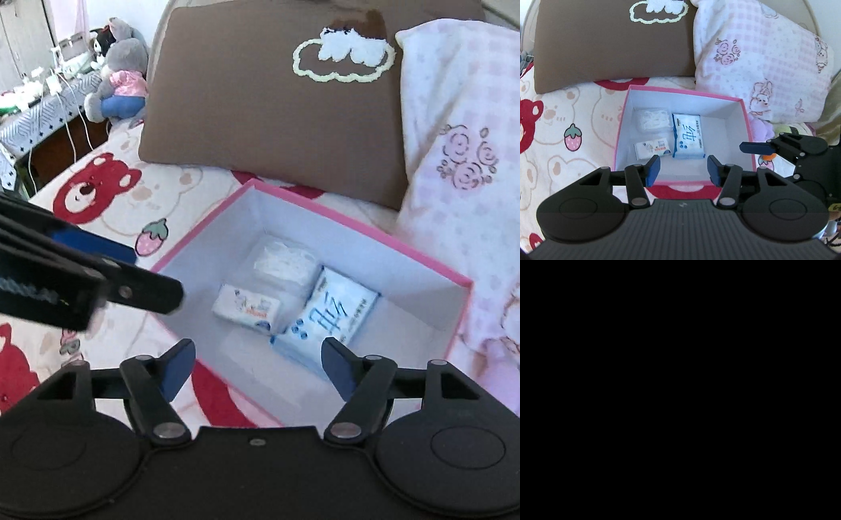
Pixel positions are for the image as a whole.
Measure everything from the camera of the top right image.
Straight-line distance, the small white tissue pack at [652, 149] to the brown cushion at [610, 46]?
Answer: Roughly 30.4 cm.
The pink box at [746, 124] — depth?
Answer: Roughly 34.3 cm.
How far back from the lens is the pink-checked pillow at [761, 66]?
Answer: Roughly 36.4 cm.
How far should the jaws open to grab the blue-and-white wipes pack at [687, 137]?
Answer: Roughly 7.3 cm.
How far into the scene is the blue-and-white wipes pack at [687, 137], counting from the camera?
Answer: Roughly 38.3 cm.
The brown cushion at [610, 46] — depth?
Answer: Roughly 34.1 cm.
